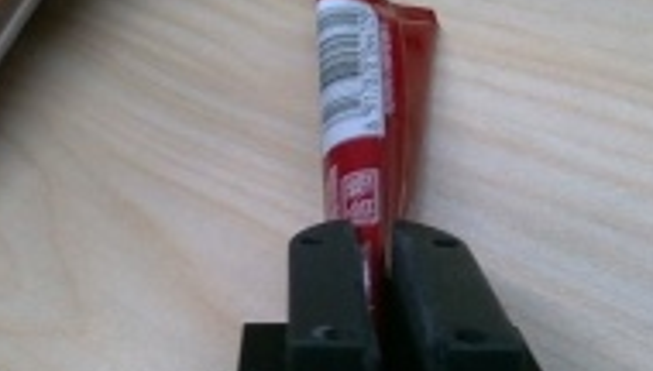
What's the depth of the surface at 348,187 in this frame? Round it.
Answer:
~11 cm
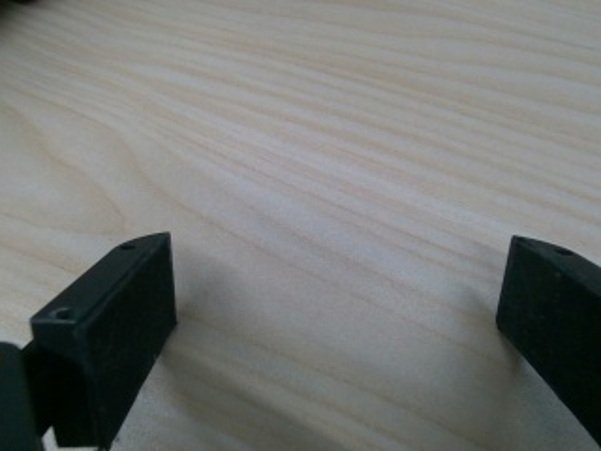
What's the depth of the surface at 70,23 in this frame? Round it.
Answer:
~16 cm
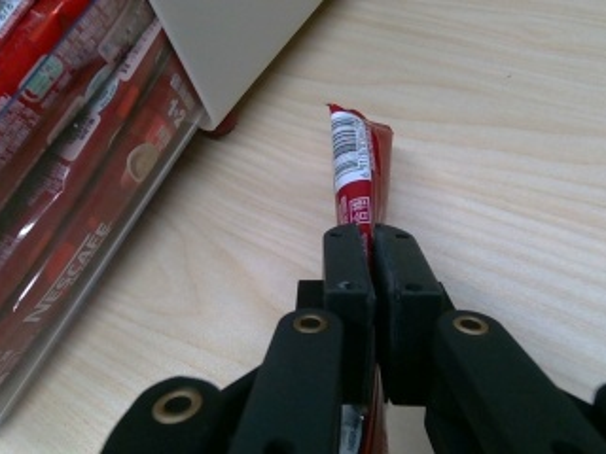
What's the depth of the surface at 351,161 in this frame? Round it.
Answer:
~11 cm
